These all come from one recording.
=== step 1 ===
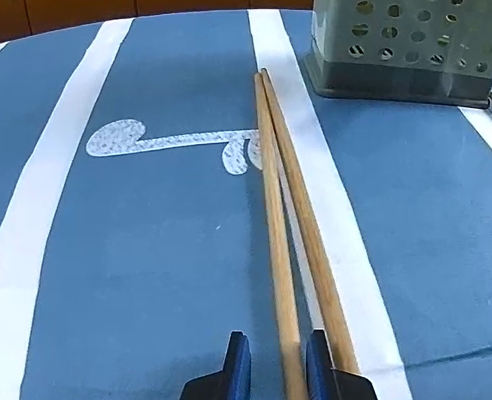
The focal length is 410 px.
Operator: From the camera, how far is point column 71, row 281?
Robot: Roughly 0.145 metres.
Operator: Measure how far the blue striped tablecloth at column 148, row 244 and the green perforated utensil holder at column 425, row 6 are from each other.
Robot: Roughly 0.192 metres.
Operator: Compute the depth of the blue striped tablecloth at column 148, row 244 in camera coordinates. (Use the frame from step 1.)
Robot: Roughly 0.158 metres.
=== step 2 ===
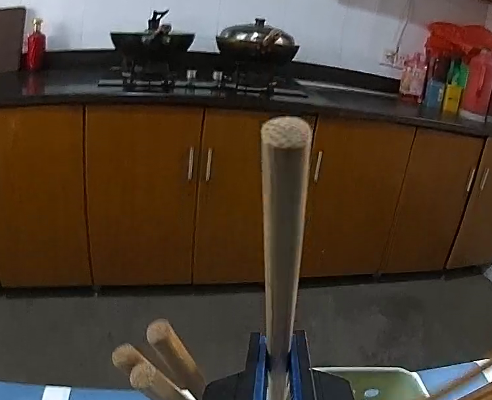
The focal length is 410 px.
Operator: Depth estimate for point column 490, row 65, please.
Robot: Roughly 1.571 metres.
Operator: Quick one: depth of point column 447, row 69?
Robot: Roughly 1.819 metres.
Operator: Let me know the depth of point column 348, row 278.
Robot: Roughly 1.768 metres.
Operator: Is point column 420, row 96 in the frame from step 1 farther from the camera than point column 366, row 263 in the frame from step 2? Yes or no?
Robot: No.
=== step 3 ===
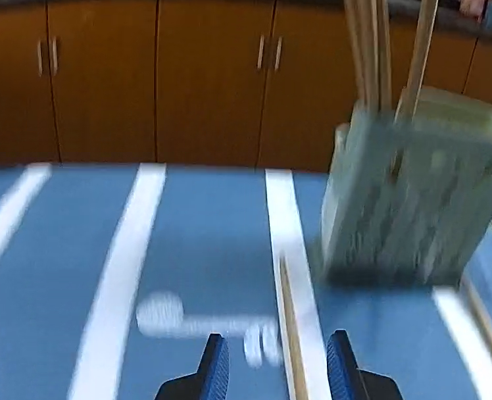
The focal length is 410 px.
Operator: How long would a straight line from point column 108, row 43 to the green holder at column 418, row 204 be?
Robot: Roughly 1.245 metres.
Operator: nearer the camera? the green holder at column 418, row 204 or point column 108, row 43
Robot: The green holder at column 418, row 204.
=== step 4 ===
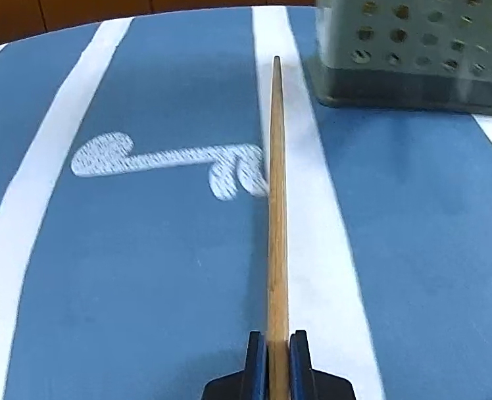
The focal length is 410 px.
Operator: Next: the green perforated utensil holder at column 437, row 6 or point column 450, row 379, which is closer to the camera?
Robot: Point column 450, row 379.
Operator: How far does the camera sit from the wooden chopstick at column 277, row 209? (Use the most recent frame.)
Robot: Roughly 0.161 metres.
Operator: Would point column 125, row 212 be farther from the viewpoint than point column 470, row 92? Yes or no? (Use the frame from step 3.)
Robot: No.
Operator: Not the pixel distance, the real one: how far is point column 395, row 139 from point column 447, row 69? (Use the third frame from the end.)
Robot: Roughly 0.749 metres.
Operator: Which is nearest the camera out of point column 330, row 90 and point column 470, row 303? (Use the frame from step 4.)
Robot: Point column 470, row 303.
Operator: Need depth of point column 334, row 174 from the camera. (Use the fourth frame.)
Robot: Roughly 0.182 metres.
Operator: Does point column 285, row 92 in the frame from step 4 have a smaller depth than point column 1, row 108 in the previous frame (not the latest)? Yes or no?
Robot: Yes.
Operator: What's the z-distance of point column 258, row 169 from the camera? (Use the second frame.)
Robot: Roughly 1.371 metres.
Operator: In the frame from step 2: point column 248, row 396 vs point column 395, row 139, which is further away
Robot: Point column 395, row 139.
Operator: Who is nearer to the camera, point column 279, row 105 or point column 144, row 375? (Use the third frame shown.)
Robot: Point column 144, row 375.
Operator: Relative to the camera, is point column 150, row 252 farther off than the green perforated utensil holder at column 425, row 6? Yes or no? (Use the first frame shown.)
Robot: No.
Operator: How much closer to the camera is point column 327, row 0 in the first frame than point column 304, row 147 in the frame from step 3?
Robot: 1.323 metres.
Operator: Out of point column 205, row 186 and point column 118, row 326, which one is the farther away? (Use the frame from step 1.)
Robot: Point column 205, row 186.
